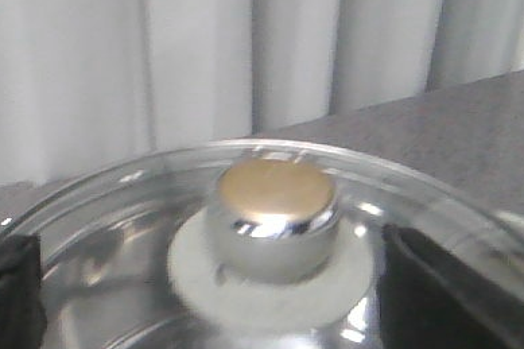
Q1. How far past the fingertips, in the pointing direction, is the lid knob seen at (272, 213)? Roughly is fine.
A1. 8 cm

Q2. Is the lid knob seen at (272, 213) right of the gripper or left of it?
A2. Right

